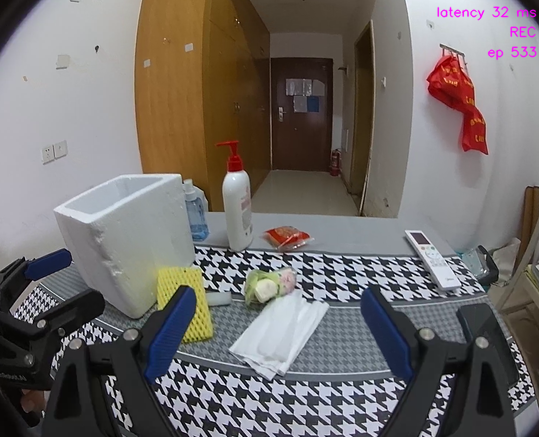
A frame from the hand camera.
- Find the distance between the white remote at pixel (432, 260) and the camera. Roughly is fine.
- Roughly 324 mm.
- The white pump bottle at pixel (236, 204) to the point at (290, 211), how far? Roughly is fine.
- They're about 2025 mm apart.
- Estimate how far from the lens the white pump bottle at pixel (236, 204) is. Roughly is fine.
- Approximately 374 mm.
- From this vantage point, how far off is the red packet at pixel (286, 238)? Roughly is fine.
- Close to 410 mm.
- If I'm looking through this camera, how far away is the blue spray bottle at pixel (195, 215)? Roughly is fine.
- 433 mm.
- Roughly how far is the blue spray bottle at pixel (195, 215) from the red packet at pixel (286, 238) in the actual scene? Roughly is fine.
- approx 188 mm
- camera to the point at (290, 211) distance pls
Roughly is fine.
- 2379 mm or so.
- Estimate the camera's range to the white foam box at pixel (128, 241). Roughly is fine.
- Around 238 mm.
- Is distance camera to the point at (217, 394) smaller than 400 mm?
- yes
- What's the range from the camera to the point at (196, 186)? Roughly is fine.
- Close to 1521 mm.
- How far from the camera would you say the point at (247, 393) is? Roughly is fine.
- Its depth is about 176 mm.
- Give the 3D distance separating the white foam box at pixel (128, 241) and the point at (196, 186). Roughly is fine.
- ~1353 mm
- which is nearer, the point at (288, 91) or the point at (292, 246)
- Looks like the point at (292, 246).
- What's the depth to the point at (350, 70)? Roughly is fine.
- The camera is 2421 mm from the point at (350, 70).
